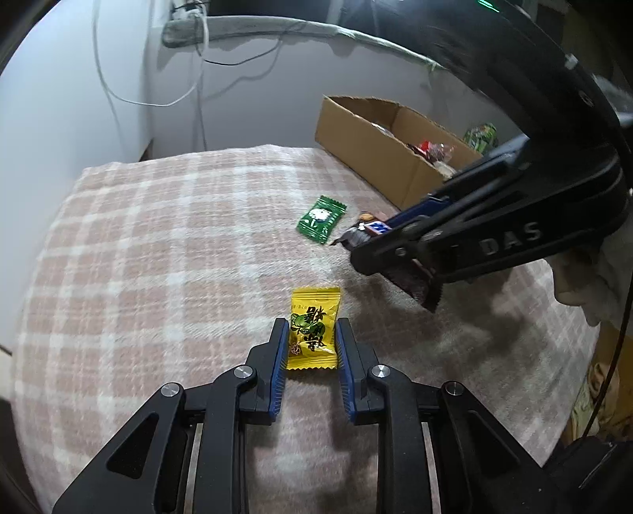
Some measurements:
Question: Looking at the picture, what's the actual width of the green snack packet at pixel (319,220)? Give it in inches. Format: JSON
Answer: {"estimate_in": 0.9}

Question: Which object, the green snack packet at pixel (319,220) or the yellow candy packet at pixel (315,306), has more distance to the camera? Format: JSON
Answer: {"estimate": "green snack packet"}

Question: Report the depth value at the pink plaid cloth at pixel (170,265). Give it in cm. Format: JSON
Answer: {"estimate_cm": 14.3}

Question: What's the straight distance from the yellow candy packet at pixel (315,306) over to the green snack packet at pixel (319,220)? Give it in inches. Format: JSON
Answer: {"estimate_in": 3.2}

